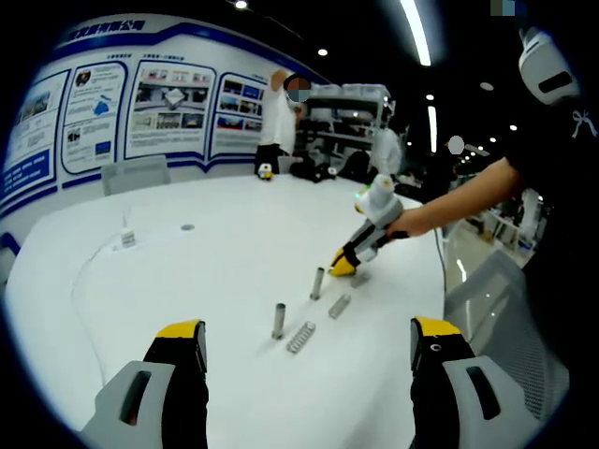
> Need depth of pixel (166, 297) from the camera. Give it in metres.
about 0.238m
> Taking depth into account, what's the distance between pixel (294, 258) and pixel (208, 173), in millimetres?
about 2190mm
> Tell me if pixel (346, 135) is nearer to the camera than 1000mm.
no
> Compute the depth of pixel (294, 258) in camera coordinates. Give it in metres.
about 0.418m
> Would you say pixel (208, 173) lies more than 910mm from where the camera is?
yes
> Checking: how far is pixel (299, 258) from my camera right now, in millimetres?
about 421mm
